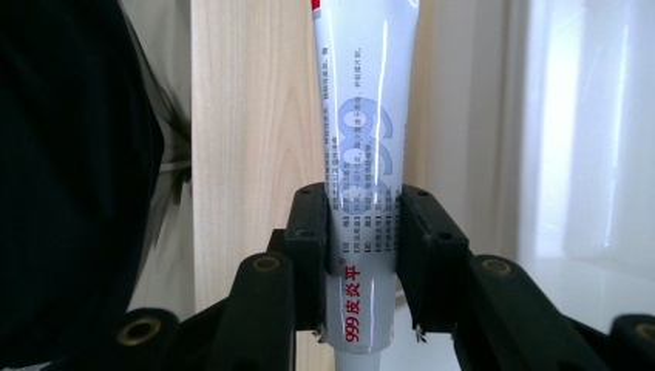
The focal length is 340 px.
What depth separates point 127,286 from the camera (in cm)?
31.1

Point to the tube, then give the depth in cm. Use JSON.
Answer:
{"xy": [363, 147], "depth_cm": 8.7}

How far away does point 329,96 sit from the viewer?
0.086 meters

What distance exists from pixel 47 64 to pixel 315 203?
0.287 m

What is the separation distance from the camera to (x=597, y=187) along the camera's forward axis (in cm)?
26.6

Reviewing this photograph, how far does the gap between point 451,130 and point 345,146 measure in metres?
0.191

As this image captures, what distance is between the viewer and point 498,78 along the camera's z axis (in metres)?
0.252

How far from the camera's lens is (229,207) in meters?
0.243

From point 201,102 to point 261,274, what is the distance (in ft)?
0.654

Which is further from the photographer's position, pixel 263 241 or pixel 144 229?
pixel 144 229

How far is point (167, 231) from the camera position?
0.320m

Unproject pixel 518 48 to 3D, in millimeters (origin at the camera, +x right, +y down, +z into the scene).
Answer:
(144, -103, 252)

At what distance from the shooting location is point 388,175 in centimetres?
8.9

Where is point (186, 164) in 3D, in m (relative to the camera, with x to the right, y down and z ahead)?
(-0.145, -0.021, 0.344)

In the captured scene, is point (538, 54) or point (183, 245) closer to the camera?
point (538, 54)

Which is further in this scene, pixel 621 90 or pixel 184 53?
pixel 184 53

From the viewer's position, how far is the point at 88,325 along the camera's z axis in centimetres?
30.7

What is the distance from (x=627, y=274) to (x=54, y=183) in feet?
1.499
